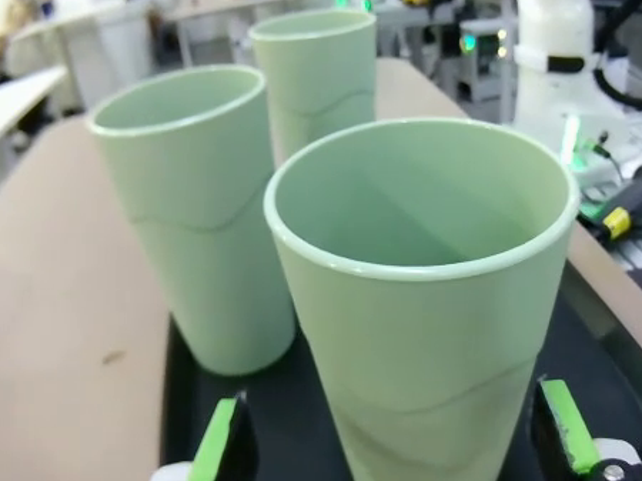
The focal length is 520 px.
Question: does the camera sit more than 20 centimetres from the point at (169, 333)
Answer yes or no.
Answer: Yes

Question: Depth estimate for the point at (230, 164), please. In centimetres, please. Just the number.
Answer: 22.2

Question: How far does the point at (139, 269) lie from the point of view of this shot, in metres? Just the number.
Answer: 0.404

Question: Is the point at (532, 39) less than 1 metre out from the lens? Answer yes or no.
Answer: Yes

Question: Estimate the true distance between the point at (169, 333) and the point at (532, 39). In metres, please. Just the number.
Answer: 0.604

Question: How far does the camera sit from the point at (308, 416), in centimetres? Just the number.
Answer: 26.8

